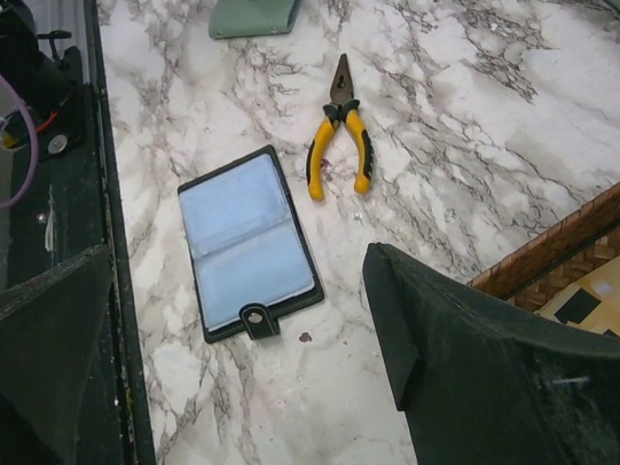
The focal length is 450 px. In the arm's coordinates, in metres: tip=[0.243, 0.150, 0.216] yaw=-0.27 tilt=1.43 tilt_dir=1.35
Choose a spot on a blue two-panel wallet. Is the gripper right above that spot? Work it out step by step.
Blue two-panel wallet: at (254, 272)
Going straight down, the gripper lands at: (353, 368)
Offset right in the picture ≈ -0.070 m
Offset up in the picture ≈ 0.081 m
Picture right, in the arm's axes = (cos(yaw), sin(yaw)) = (cos(-0.27), sin(-0.27)) = (0.964, -0.267)
Picture up, in the arm's axes = (-sin(yaw), cos(yaw)) = (0.267, 0.964)
Move = offset right · picture right + offset up · picture up = -0.070 · (0.964, -0.267) + 0.081 · (0.267, 0.964) = (-0.046, 0.097) m
Target = tip + move = (0.243, 0.150) + (-0.046, 0.097) = (0.197, 0.247) m
Distance to move = √((-0.046)² + 0.097²) = 0.107 m
Lined up (within 0.02 m)? 0.107 ≥ 0.02, so no
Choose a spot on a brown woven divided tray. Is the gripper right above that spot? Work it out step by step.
Brown woven divided tray: at (582, 241)
Going straight down, the gripper lands at: (353, 368)
Offset right in the picture ≈ 0.157 m
Offset up in the picture ≈ 0.061 m
Picture right, in the arm's axes = (cos(yaw), sin(yaw)) = (cos(-0.27), sin(-0.27)) = (0.964, -0.267)
Picture up, in the arm's axes = (-sin(yaw), cos(yaw)) = (0.267, 0.964)
Move = offset right · picture right + offset up · picture up = 0.157 · (0.964, -0.267) + 0.061 · (0.267, 0.964) = (0.168, 0.017) m
Target = tip + move = (0.243, 0.150) + (0.168, 0.017) = (0.411, 0.167) m
Distance to move = √(0.168² + 0.017²) = 0.169 m
Lined up (within 0.02 m)? 0.169 ≥ 0.02, so no
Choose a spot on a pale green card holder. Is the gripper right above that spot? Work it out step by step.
Pale green card holder: at (257, 8)
Going straight down, the gripper lands at: (353, 368)
Offset right in the picture ≈ -0.059 m
Offset up in the picture ≈ 0.396 m
Picture right, in the arm's axes = (cos(yaw), sin(yaw)) = (cos(-0.27), sin(-0.27)) = (0.964, -0.267)
Picture up, in the arm's axes = (-sin(yaw), cos(yaw)) = (0.267, 0.964)
Move = offset right · picture right + offset up · picture up = -0.059 · (0.964, -0.267) + 0.396 · (0.267, 0.964) = (0.049, 0.397) m
Target = tip + move = (0.243, 0.150) + (0.049, 0.397) = (0.292, 0.547) m
Distance to move = √(0.049² + 0.397²) = 0.400 m
Lined up (within 0.02 m)? 0.400 ≥ 0.02, so no
